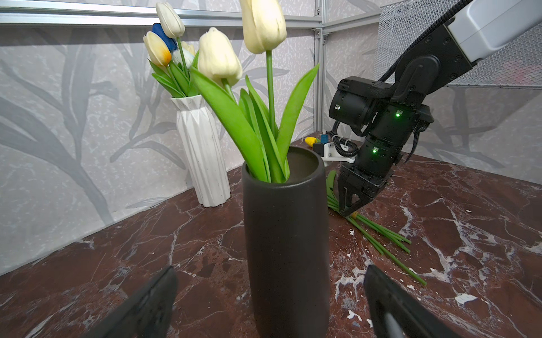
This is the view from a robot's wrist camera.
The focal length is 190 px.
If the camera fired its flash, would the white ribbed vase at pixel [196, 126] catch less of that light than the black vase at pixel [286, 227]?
yes
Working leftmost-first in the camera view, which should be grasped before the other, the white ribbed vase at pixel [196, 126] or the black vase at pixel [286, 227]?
the white ribbed vase
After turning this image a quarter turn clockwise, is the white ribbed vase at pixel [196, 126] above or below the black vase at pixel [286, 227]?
above
